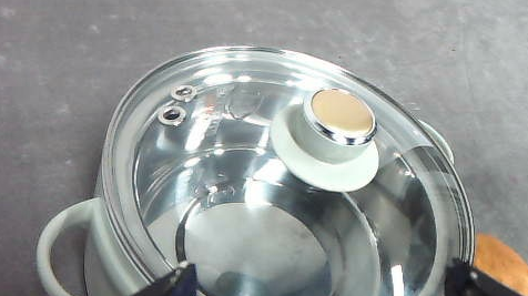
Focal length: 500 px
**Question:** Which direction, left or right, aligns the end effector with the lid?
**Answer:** left

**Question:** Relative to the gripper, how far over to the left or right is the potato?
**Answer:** right by 6.4 inches

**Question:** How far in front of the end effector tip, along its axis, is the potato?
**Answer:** roughly 10.9 inches

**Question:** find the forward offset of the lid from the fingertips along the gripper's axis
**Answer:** roughly 11.6 inches

